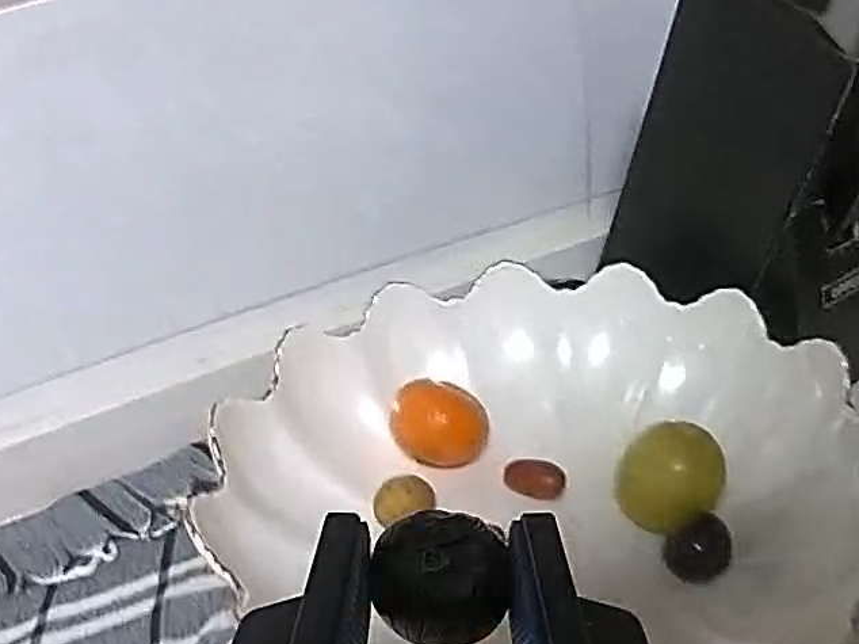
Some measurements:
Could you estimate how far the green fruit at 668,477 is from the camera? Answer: 0.336 meters.
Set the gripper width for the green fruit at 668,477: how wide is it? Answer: Approximately 0.050 meters.
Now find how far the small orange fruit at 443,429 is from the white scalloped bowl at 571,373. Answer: 0.083 meters
